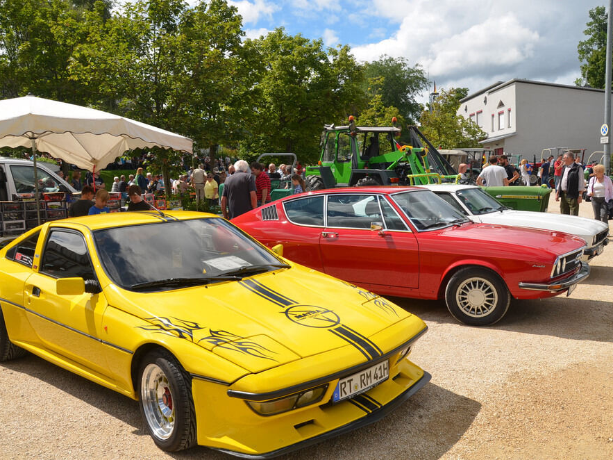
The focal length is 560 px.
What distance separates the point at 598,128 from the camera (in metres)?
45.6

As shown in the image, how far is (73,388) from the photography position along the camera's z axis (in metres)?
4.49

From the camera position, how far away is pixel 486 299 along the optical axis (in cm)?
597

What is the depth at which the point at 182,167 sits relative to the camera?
1656 centimetres

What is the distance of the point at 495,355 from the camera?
505 centimetres

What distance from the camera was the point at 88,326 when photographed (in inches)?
151

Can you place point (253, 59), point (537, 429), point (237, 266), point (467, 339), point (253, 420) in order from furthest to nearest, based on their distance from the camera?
point (253, 59), point (467, 339), point (237, 266), point (537, 429), point (253, 420)

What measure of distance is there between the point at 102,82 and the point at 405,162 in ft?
27.7

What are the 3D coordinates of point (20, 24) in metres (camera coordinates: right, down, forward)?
(-13.72, -9.84, 26.42)

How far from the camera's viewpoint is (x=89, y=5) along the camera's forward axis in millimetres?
39353

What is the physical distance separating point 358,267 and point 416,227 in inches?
32.2

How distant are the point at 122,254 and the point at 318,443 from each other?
192 cm

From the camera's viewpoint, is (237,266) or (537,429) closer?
(537,429)

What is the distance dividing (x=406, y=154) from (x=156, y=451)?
1247 centimetres

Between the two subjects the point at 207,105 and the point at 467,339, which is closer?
the point at 467,339

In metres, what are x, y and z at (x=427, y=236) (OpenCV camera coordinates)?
(1.36, 0.07, 6.30)

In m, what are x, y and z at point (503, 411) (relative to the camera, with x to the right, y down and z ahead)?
(1.37, 1.25, 3.90)

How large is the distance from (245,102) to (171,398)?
2133 centimetres

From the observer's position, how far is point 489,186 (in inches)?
479

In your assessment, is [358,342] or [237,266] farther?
[237,266]

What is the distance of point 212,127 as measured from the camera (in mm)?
16219

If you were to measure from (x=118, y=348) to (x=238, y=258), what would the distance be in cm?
126

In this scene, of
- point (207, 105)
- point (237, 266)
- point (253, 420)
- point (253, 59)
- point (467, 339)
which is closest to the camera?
point (253, 420)
